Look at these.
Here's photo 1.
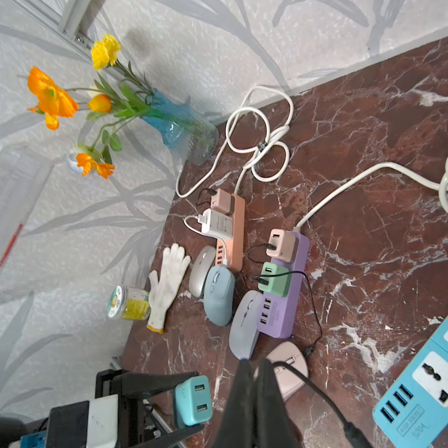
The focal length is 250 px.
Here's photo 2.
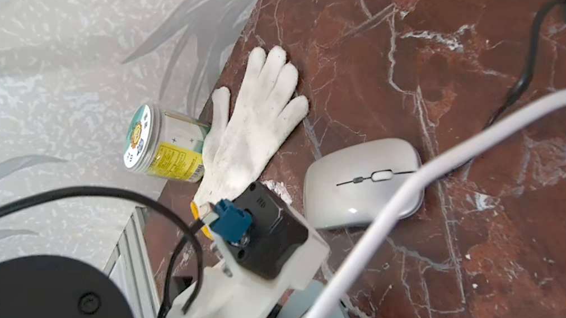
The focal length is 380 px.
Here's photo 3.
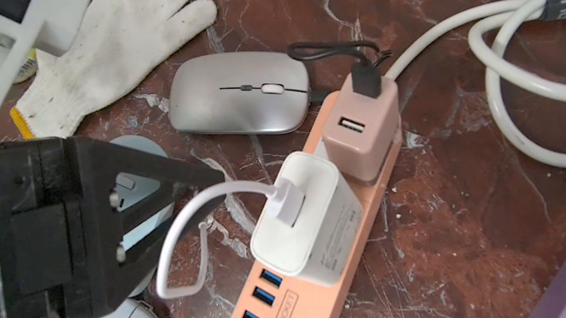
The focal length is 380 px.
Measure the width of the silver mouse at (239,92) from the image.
0.056 meters
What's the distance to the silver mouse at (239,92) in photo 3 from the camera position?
0.264 meters
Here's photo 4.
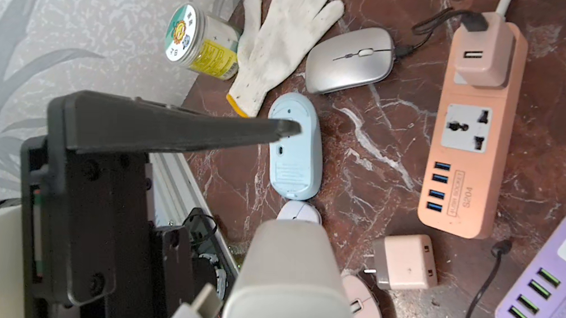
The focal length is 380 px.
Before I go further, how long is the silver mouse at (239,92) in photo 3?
0.102 meters
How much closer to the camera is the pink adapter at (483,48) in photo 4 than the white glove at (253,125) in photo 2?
0.168 meters
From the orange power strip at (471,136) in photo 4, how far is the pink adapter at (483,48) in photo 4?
0.069 meters
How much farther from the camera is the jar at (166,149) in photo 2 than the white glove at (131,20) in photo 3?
0.121 meters
